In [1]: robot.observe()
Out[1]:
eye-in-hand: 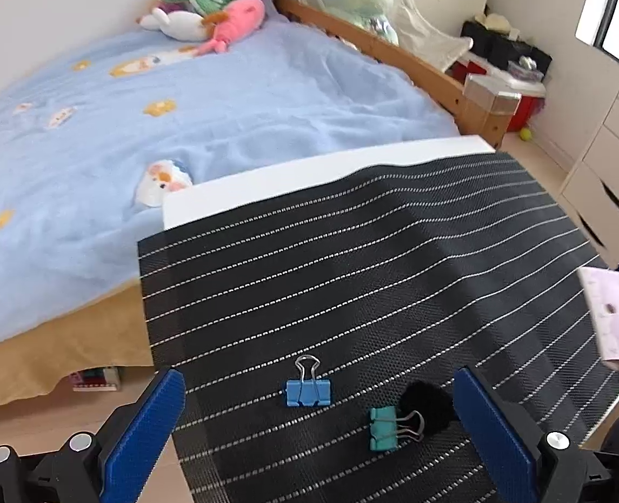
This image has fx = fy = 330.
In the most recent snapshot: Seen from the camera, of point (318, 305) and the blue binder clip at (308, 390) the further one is point (318, 305).
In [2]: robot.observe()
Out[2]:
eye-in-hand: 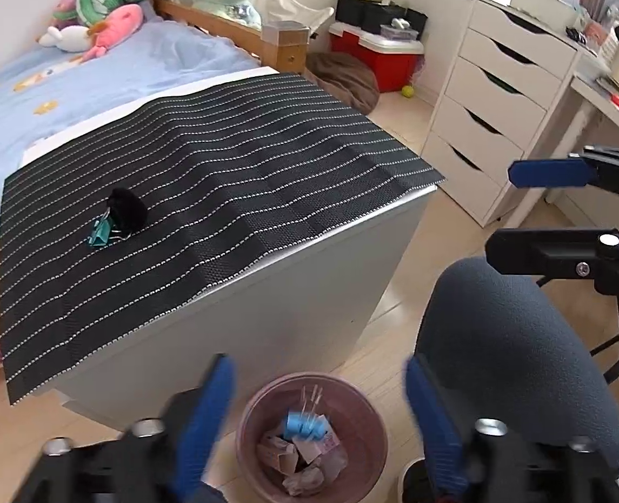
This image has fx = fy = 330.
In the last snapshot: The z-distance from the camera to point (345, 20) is 141.1 cm.
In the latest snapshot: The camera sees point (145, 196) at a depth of 26.4 cm.
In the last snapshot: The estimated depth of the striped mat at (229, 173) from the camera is 28.5 cm.
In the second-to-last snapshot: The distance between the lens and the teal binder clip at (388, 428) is 16.3 cm.
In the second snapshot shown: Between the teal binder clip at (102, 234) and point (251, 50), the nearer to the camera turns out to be the teal binder clip at (102, 234).
